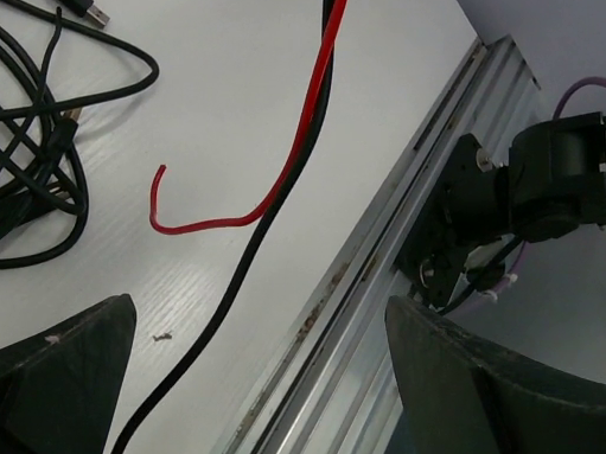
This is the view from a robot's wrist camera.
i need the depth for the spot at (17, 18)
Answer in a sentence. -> From where the picture was taken, the spot at (17, 18) is about 26 centimeters away.
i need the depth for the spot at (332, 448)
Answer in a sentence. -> From where the picture was taken, the spot at (332, 448) is about 33 centimeters away.
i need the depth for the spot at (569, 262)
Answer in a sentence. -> From where the picture was taken, the spot at (569, 262) is about 62 centimeters away.
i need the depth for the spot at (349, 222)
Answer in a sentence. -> From where the picture was taken, the spot at (349, 222) is about 39 centimeters away.
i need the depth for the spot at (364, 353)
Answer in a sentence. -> From where the picture was taken, the spot at (364, 353) is about 37 centimeters away.
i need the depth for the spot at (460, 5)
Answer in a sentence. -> From where the picture was taken, the spot at (460, 5) is about 62 centimeters away.
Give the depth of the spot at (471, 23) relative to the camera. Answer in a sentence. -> The depth of the spot at (471, 23) is 63 centimeters.
